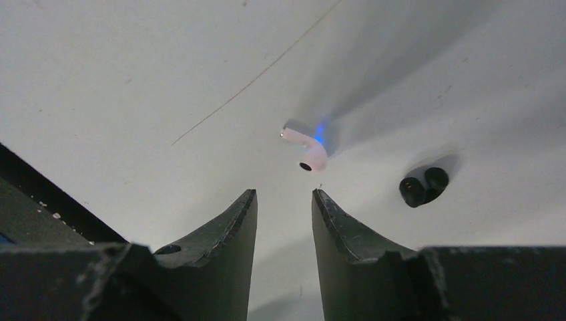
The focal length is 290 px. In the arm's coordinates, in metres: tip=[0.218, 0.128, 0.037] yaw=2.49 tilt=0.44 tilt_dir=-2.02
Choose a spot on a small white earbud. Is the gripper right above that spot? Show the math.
Small white earbud: pixel (313, 160)
Spot straight below the gripper: (288, 170)
Error right in the picture ≈ 0.014 m
Error up in the picture ≈ 0.010 m
Picture right, in the arm's axes = (cos(yaw), sin(yaw)) = (cos(2.49), sin(2.49)) = (-0.795, 0.606)
Picture up, in the arm's axes = (-sin(yaw), cos(yaw)) = (-0.606, -0.795)
Move = error right × picture right + error up × picture up = 0.014 × (-0.795, 0.606) + 0.010 × (-0.606, -0.795) = (-0.017, 0.001) m
New position = tip + move = (0.218, 0.128) + (-0.017, 0.001) = (0.201, 0.129) m
Length of the move = √((-0.017)² + 0.001²) = 0.017 m
Lined up (within 0.02 m)? 0.017 < 0.02, so yes
